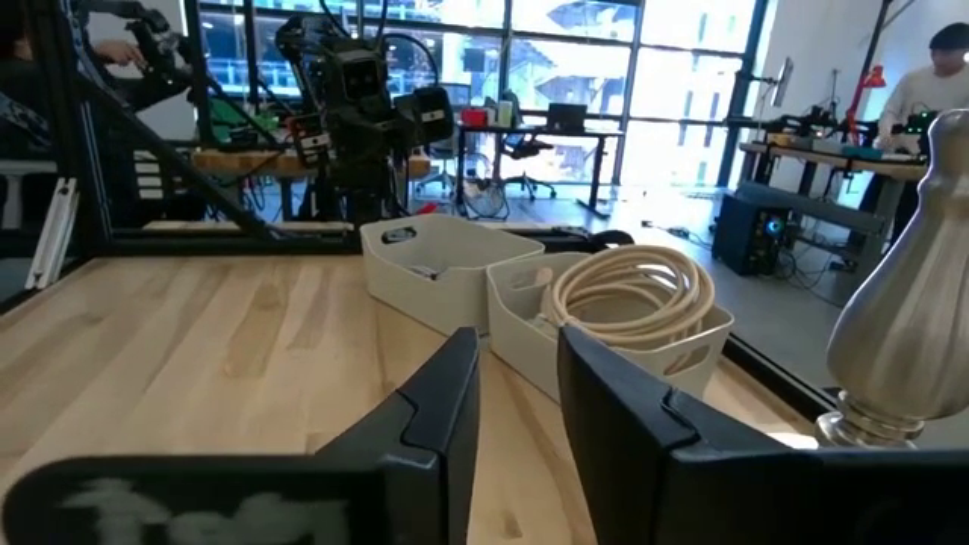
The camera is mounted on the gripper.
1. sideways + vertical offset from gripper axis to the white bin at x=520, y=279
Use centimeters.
right: 2.7 centimetres and down: 12.9 centimetres
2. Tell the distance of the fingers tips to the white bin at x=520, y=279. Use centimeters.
39.5 centimetres
